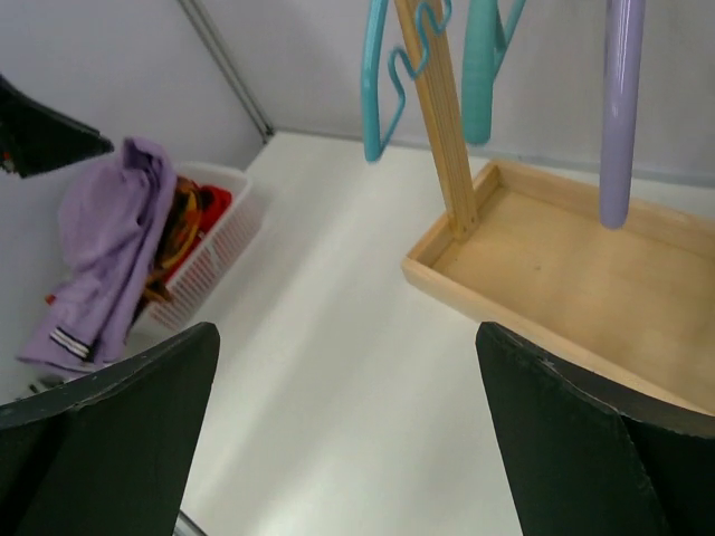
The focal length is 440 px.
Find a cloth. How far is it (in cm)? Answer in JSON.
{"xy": [115, 207], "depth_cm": 64.9}
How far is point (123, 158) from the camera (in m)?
0.652
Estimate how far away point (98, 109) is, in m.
0.790
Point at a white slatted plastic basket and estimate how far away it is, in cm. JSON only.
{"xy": [209, 261], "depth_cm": 75.5}
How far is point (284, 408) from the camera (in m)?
0.612
